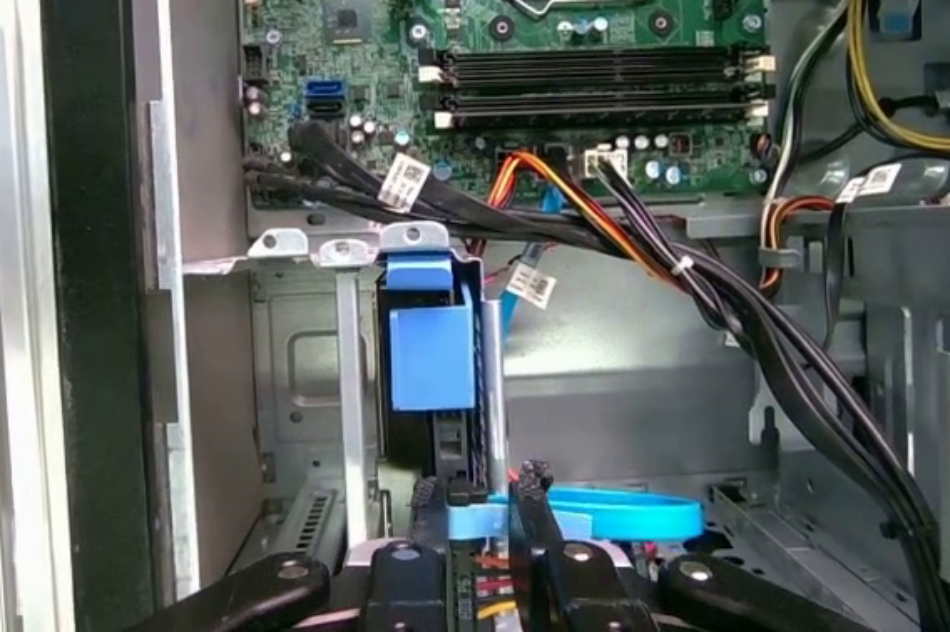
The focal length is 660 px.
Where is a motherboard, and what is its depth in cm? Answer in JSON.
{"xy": [460, 2], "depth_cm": 30.3}
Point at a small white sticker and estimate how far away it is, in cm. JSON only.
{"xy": [408, 174], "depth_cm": 23.5}
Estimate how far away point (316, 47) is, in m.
0.302
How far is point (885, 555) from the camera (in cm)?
24.4
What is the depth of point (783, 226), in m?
0.291
